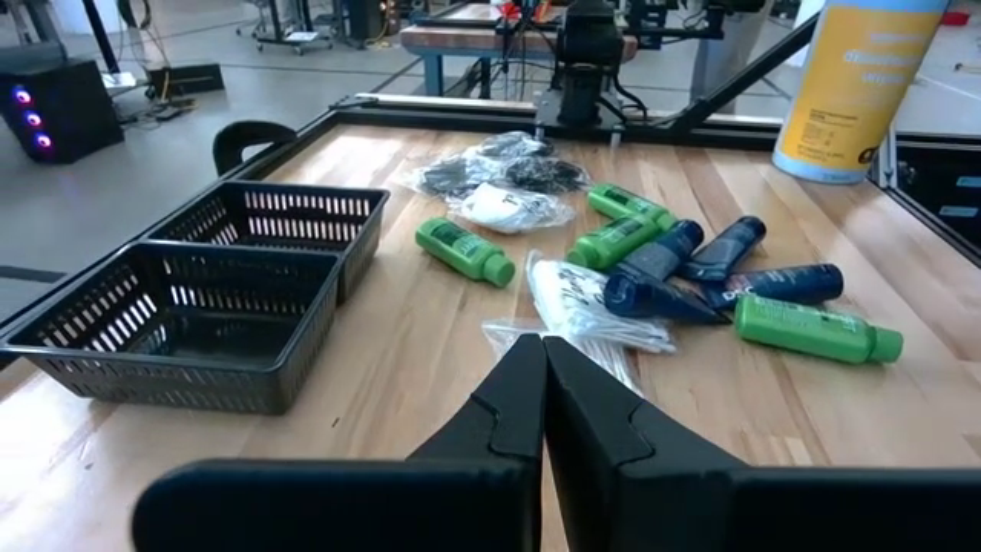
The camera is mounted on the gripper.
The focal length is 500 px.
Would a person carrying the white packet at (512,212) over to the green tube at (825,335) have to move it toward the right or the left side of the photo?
Right

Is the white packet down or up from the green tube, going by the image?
Up

